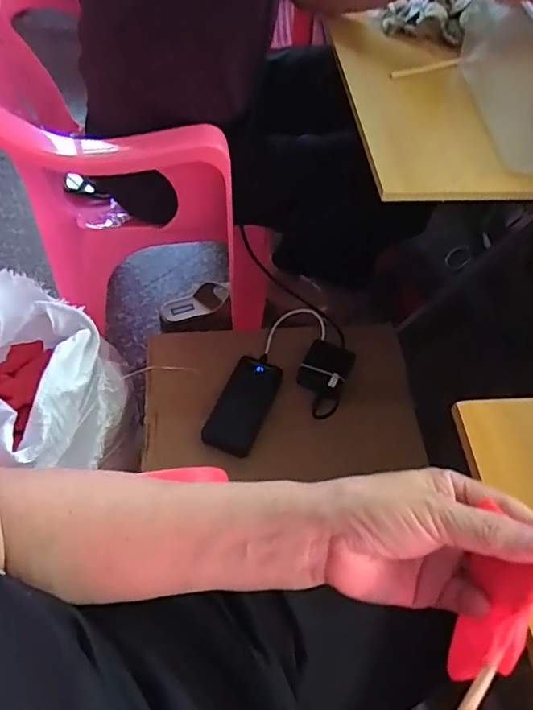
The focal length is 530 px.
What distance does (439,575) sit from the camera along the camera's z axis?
0.998 ft

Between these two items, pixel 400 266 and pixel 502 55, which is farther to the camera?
pixel 400 266

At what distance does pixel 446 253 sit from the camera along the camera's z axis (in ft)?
4.23

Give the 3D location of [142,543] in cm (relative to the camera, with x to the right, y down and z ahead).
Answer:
(-7.1, 10.8, 30.4)

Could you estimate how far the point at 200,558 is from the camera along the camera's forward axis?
11.89 inches

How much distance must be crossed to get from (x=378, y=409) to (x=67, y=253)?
0.56 meters

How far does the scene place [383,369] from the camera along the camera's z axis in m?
0.82

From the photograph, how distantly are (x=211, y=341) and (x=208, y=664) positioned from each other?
608mm

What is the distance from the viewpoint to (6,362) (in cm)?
92.5

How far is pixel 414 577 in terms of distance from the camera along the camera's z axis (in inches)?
11.94

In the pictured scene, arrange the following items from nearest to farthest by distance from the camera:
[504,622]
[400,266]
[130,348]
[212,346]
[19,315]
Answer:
[504,622] < [19,315] < [212,346] < [130,348] < [400,266]

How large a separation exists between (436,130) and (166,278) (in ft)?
2.10

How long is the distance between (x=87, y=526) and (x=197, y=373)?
532mm

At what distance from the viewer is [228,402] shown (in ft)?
2.67

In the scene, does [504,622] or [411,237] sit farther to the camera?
[411,237]

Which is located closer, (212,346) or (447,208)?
(212,346)

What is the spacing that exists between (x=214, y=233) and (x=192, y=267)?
0.42m

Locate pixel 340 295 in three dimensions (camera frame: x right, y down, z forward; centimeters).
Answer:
(16.8, -13.3, 120.3)

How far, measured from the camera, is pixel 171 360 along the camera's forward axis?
0.85 meters

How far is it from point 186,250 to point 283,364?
1.629 ft

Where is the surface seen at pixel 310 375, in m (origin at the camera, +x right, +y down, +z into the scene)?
(0.069, 0.032, 0.836)

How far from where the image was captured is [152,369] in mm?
850

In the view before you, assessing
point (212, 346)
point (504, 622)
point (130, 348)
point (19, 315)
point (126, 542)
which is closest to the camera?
point (504, 622)
